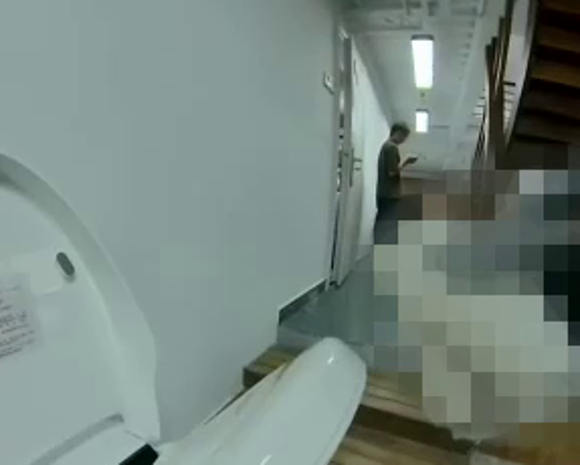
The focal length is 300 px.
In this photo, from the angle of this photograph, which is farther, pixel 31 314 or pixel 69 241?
pixel 69 241

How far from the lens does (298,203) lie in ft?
5.759

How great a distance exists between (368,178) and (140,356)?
362.2cm

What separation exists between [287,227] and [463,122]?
4.722m

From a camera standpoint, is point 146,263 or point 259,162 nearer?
point 146,263

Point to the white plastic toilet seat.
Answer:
(255, 451)

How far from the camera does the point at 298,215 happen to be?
1.771m

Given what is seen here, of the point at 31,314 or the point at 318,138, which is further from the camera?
the point at 318,138

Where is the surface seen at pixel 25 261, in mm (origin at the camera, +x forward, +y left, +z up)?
(333, 363, -14)

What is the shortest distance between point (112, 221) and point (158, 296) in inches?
9.99

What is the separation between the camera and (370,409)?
1.062 meters

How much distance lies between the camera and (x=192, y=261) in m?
0.932

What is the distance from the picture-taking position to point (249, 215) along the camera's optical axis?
4.146 feet

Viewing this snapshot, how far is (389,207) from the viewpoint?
3.471 metres

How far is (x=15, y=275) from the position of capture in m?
0.314

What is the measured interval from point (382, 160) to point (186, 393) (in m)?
3.158

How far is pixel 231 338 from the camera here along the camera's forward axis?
3.787 ft

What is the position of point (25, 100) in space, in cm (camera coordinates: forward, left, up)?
(46.0, 46.4, 29.2)
